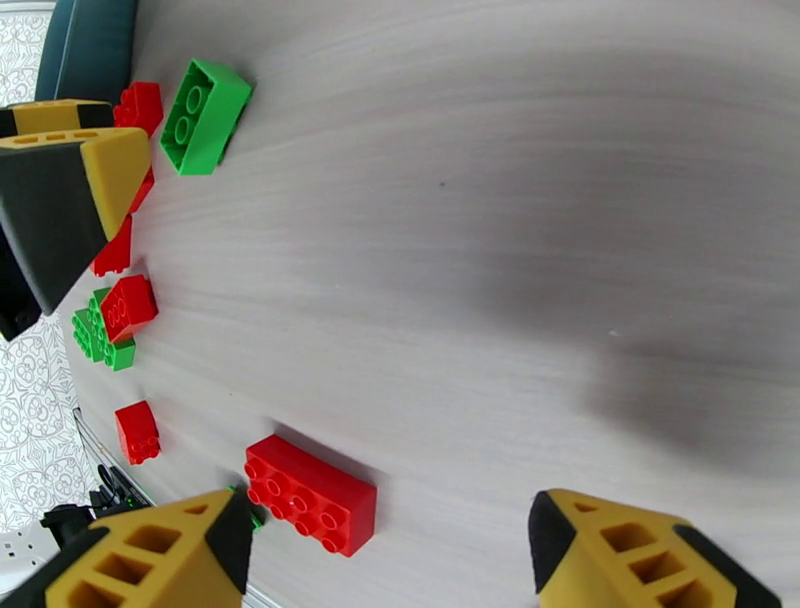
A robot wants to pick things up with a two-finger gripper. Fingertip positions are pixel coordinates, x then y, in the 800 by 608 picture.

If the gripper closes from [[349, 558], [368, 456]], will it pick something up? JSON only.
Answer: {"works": true}

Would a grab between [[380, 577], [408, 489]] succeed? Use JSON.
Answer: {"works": false, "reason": "misses"}

